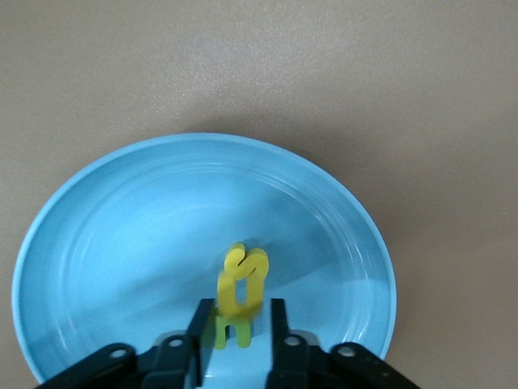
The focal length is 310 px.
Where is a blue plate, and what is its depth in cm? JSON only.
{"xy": [123, 251], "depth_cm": 17.0}
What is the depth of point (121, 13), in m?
0.15
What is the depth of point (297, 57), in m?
0.16
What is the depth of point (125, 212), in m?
0.16
